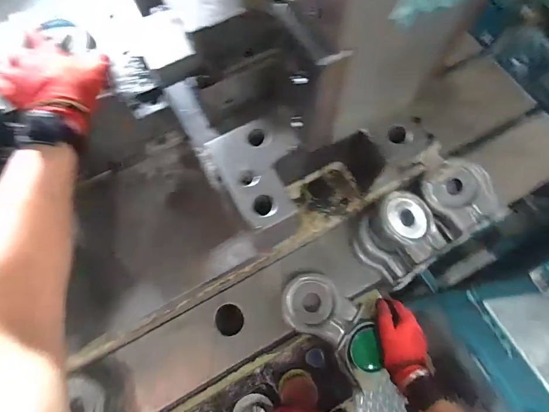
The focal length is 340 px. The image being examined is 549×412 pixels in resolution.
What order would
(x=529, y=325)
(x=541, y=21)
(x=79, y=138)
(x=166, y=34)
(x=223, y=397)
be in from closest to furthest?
(x=79, y=138) → (x=166, y=34) → (x=223, y=397) → (x=529, y=325) → (x=541, y=21)

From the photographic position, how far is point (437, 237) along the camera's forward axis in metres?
0.55

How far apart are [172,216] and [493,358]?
860 mm

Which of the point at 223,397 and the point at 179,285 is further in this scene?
the point at 223,397

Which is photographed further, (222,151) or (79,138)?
(222,151)

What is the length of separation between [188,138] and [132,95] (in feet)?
0.32

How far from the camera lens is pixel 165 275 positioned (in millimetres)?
482

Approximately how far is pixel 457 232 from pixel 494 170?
0.43 meters

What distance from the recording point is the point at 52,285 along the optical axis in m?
0.27

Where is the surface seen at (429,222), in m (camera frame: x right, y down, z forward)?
(0.255, 0.028, 0.557)

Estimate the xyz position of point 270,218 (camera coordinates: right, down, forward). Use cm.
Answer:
(-0.5, 1.4, 38.3)

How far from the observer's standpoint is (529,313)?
97.4cm

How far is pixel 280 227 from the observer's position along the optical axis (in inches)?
18.50

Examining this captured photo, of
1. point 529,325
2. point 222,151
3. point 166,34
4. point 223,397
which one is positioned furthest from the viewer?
point 529,325

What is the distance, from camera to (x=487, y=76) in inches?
30.08

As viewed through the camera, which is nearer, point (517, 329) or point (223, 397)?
point (223, 397)

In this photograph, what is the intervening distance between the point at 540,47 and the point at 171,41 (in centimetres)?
155.2

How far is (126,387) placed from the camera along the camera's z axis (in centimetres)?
52.8

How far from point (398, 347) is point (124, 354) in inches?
16.95

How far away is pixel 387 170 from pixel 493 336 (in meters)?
0.63

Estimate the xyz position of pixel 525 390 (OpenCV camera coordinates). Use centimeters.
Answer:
(57.7, 42.4, 77.4)

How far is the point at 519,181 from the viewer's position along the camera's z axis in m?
0.82

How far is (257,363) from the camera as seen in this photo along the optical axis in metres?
0.55
